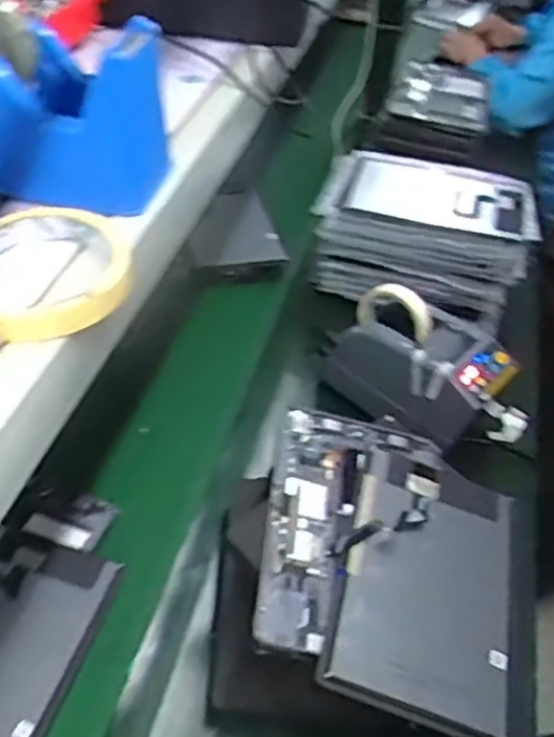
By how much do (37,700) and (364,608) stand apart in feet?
1.005

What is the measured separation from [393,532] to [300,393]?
0.347m

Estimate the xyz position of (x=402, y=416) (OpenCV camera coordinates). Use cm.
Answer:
(15.6, 6.0, 88.2)

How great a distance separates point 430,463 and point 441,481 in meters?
0.023

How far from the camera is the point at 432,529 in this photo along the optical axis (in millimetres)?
667

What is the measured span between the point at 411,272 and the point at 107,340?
2.275ft

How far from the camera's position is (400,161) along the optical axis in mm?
1064

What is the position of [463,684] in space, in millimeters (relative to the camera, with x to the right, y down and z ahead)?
(152, 259, 579)

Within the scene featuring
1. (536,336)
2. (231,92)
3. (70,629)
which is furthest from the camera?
(536,336)

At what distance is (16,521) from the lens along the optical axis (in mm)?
756

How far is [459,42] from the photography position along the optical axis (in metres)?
1.700

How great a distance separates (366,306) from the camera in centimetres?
103.3

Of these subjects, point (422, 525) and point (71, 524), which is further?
point (71, 524)

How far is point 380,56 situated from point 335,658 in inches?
52.54

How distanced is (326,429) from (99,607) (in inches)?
11.32

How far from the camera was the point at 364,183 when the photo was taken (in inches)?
44.74

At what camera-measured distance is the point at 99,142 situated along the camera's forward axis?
0.399 metres

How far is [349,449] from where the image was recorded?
72.2 cm

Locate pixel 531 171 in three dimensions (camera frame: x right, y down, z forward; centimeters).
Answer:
(61.3, -47.6, 172.0)

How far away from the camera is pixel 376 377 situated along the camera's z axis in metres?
0.876

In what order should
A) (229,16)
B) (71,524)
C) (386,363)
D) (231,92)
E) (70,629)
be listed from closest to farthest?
(231,92), (229,16), (70,629), (71,524), (386,363)

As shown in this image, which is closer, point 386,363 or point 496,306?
point 386,363

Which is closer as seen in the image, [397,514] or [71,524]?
[397,514]
